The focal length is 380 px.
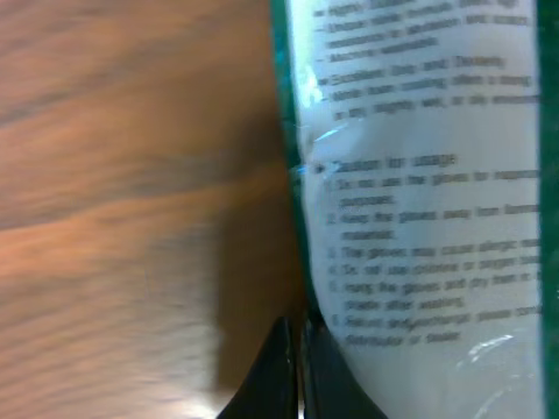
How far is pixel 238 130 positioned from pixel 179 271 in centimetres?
4.0

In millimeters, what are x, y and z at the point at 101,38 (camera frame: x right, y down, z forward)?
(-47, -45, 100)

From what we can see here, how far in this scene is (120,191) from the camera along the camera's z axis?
0.333 ft

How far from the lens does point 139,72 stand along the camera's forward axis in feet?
0.325

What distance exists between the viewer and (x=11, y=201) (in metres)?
0.106

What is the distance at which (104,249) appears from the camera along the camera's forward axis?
10.3cm

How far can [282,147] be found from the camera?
96 millimetres

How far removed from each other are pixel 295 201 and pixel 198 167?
0.027 metres

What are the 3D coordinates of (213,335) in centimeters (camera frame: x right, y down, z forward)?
(-1.7, 3.3, 10.1)

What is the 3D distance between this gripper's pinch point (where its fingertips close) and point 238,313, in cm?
1.6

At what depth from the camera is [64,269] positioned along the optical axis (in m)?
0.105

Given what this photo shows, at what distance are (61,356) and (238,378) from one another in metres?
0.051

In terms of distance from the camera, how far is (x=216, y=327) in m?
0.101

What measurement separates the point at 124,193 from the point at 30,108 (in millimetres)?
35

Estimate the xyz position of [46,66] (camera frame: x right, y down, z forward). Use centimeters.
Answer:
(-6.3, -3.8, 10.2)

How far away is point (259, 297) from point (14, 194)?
73 millimetres

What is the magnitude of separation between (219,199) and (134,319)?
41 millimetres

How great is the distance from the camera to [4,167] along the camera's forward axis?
0.106m

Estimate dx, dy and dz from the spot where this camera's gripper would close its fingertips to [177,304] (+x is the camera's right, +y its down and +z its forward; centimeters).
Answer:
(-3.0, -0.9, 0.7)

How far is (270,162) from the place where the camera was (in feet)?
0.315
